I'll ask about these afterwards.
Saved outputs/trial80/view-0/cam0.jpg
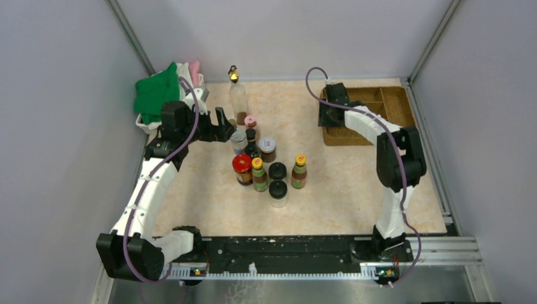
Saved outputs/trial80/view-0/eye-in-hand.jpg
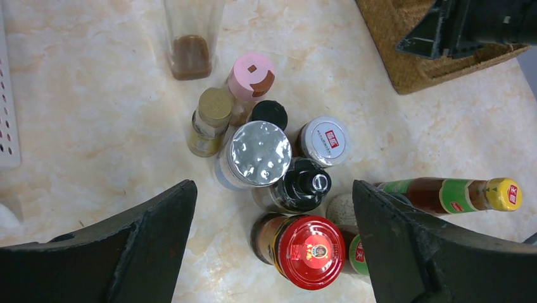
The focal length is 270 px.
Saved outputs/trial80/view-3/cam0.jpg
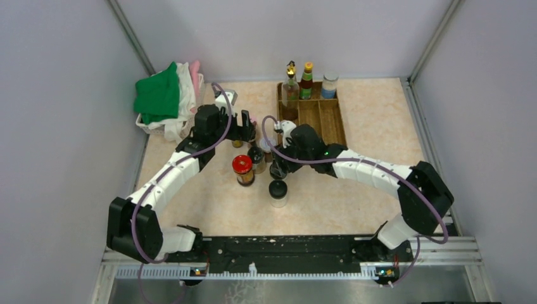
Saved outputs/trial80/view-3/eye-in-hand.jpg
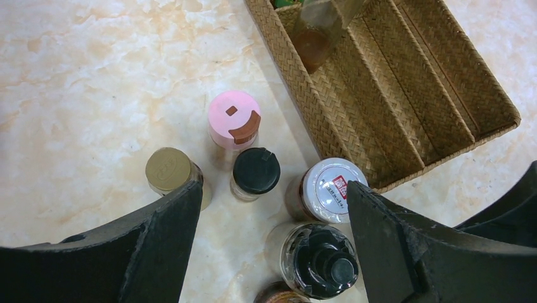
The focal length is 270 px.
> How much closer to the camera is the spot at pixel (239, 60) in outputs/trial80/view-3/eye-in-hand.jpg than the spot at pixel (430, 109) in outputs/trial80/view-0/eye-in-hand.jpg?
5.3 inches
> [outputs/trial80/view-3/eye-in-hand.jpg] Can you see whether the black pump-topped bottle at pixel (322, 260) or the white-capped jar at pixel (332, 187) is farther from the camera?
the white-capped jar
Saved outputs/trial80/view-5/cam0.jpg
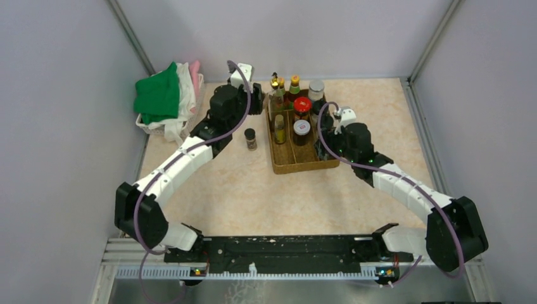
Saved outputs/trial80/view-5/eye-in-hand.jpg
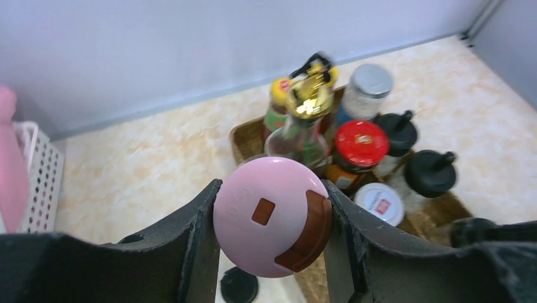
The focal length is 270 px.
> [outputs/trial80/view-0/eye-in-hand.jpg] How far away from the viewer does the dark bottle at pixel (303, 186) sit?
around 10.7 inches
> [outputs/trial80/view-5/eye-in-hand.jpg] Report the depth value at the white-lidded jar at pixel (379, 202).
around 13.6 inches
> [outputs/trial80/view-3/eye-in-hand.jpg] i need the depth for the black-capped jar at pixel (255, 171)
around 9.2 inches
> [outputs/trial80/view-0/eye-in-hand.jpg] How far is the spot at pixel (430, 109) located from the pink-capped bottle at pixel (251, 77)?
around 15.2 inches
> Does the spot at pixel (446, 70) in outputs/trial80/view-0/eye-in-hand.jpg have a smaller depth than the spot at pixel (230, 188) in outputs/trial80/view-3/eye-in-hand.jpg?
no
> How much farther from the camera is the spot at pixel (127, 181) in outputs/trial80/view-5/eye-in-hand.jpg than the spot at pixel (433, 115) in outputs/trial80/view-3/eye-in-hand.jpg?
3.0 inches
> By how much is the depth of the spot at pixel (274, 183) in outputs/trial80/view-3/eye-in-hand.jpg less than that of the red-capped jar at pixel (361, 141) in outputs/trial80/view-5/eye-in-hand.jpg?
4.3 inches
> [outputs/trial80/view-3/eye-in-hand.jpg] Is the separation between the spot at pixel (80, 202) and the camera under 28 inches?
yes
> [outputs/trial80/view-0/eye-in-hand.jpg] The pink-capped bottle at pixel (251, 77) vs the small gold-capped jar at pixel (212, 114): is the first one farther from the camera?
yes
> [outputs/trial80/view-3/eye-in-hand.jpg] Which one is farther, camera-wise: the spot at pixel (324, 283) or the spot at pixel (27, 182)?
the spot at pixel (27, 182)
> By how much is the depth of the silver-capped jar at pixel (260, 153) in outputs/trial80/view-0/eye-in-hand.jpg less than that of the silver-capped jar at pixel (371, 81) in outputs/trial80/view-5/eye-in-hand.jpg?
5.5 inches
